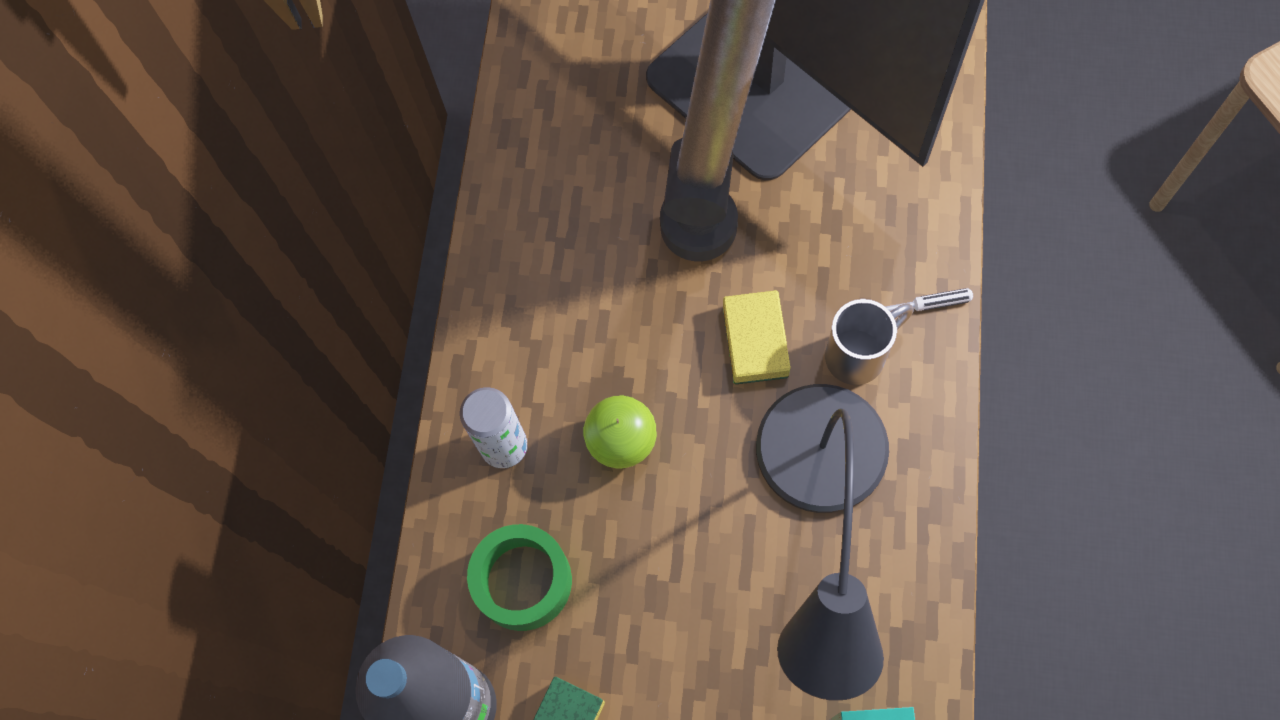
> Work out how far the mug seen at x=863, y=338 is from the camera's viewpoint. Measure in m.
1.43
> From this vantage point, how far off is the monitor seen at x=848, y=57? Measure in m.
1.31
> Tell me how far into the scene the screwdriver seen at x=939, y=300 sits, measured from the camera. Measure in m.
1.43
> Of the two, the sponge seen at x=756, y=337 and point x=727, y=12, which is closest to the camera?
point x=727, y=12
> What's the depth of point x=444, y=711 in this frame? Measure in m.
1.08
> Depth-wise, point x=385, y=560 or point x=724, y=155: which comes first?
point x=724, y=155
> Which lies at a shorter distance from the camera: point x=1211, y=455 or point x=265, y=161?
point x=265, y=161
